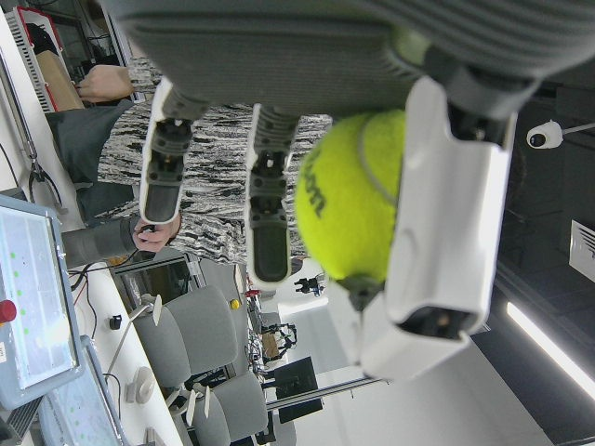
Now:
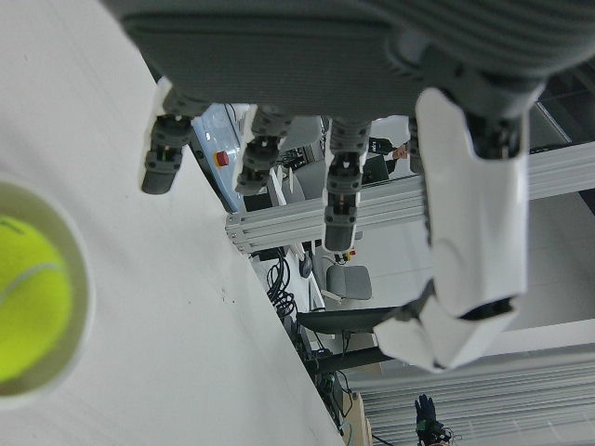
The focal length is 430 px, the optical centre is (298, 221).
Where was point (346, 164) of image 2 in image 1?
moved
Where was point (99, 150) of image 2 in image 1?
out of view
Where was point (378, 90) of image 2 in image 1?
on the gripper
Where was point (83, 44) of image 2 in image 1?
out of view
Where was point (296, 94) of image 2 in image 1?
on the gripper
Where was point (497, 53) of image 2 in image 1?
on the gripper
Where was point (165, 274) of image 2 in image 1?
out of view
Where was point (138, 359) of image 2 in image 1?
out of view
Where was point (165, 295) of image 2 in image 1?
out of view
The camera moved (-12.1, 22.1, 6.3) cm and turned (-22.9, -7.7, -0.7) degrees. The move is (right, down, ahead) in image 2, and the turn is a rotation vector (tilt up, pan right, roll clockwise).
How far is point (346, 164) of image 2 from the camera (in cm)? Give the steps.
Match in image 1: it moved, so can't triangulate
Estimated depth ≈ 20.8 cm
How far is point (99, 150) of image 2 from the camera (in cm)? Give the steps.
Match in image 1: out of view, so can't triangulate
Estimated depth ≈ 39.3 cm
